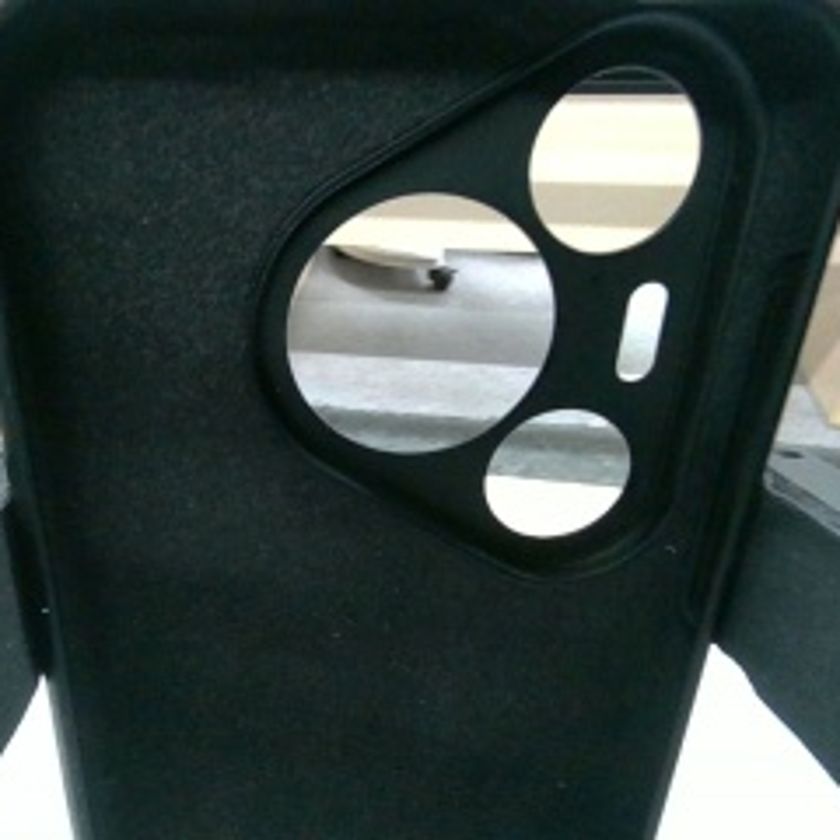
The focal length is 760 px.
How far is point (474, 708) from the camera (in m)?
0.087
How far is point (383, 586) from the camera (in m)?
0.081
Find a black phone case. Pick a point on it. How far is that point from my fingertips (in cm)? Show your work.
Where the fingertips would meet: pixel (373, 463), depth ~ 11.2 cm
Black phone case: pixel (355, 666), depth ~ 8.5 cm
Forward = object depth - fingertip depth = 8.5 - 11.2 = -2.7 cm
Right of the fingertips ~ -0.4 cm
Down from the fingertips ~ 2.1 cm
Total distance = sqrt(forward**2 + right**2 + down**2) = sqrt((-2.7)**2 + (-0.4)**2 + 2.1**2) = 3.4 cm
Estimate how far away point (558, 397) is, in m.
0.076
